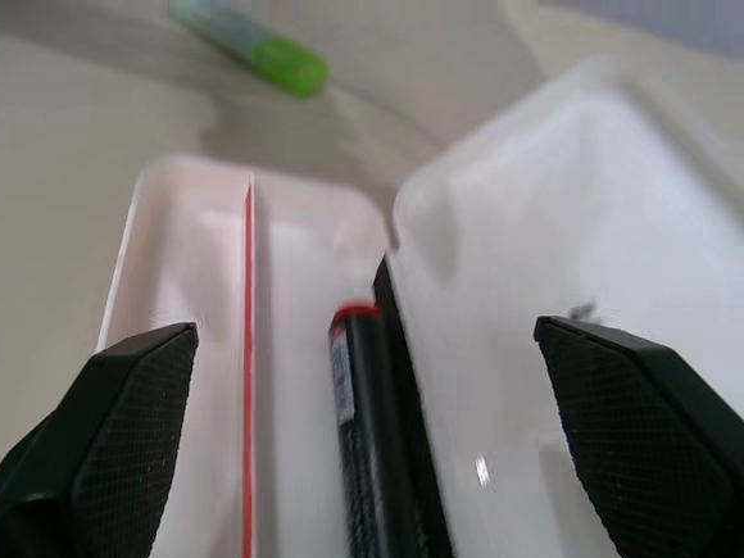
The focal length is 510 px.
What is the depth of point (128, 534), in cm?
6.8
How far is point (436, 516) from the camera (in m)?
0.130
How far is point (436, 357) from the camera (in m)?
0.159
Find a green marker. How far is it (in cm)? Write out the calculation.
Location: (289, 64)
Opposite edges: (239, 57), (257, 23)
Size in the image = sqrt((257 - 239)^2 + (57 - 23)^2) = 38 px
Actual size: about 2.1 cm
Depth = focal length * actual size / size in the image = 510 * 2.1 / 38 = 28.2 cm
